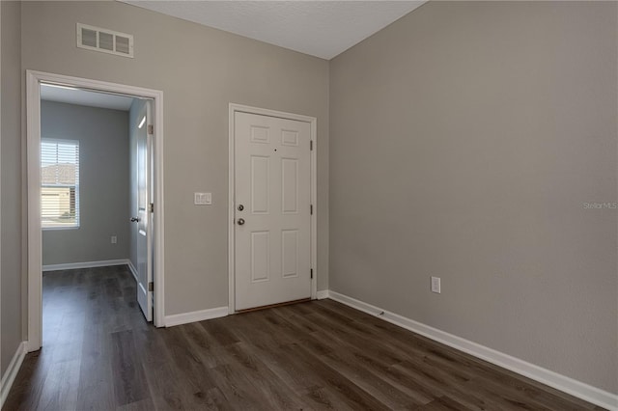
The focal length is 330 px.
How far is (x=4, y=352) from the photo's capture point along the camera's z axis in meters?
1.93

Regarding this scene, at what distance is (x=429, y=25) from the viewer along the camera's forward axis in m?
2.74

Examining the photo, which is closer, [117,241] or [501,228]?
[501,228]

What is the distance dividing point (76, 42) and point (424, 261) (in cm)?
337

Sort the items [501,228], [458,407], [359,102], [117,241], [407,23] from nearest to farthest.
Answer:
[458,407], [501,228], [407,23], [359,102], [117,241]

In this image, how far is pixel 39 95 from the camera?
8.30ft

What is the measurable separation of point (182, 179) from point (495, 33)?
9.13ft

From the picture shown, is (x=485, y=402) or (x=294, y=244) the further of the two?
(x=294, y=244)

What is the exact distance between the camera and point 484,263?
2.37 m

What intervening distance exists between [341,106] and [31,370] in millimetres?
3533

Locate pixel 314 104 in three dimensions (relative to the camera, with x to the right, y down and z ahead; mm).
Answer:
(63, -1193, 3865)

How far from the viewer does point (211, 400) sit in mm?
1866

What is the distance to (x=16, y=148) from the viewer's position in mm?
2309

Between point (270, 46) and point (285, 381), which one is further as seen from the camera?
point (270, 46)

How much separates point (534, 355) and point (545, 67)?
1.82 m

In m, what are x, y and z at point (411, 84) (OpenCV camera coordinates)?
(0.91, -1.08, 2.90)

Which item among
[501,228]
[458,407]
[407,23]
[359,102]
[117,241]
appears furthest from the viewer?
[117,241]

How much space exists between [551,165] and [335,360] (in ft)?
6.28

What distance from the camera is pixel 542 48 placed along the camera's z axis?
204 cm

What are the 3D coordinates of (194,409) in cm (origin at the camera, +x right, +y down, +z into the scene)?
(-63, 112, 179)

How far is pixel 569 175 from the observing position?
1932 mm

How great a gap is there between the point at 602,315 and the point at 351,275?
2131mm

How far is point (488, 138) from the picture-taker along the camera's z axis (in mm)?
2338
